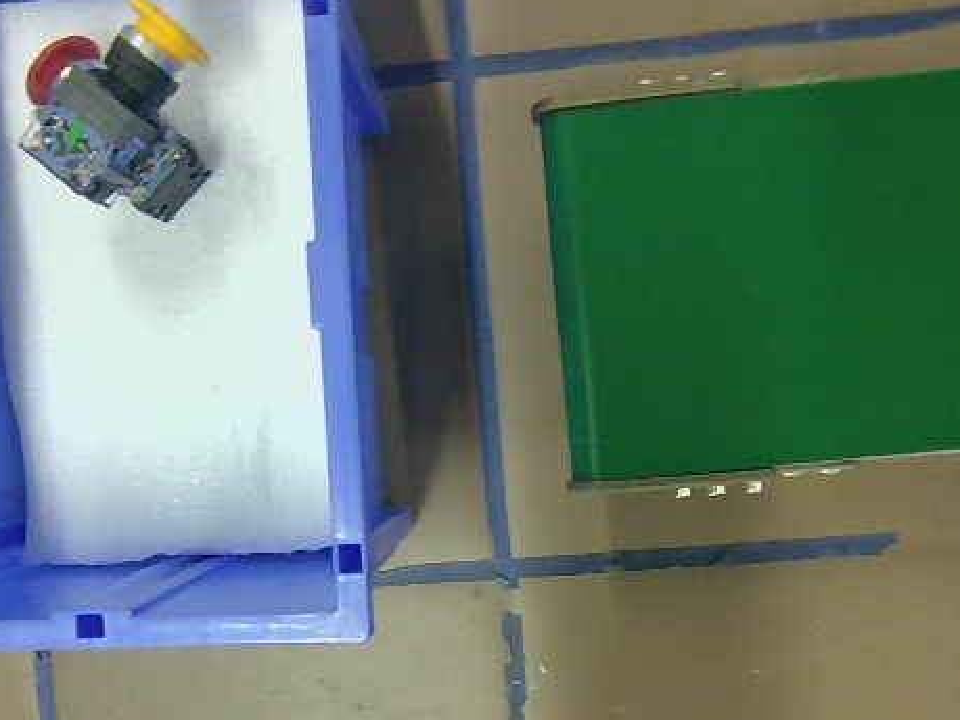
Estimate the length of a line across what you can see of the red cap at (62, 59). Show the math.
Real size ≈ 3.5 cm
Opposite edges: (27, 91), (88, 38)
Size in pixels = √((88 − 27)² + (91 − 38)²) = 81 px
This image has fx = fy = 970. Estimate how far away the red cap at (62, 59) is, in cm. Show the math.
Depth = focal length × real size / size in pixels = 970 × 3.5 / 81 = 41.9 cm
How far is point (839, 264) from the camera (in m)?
0.385
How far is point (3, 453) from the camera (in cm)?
45.5
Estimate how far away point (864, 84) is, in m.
0.377
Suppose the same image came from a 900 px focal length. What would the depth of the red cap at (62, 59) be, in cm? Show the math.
Depth = focal length × real size / size in pixels = 900 × 3.5 / 81 = 38.9 cm
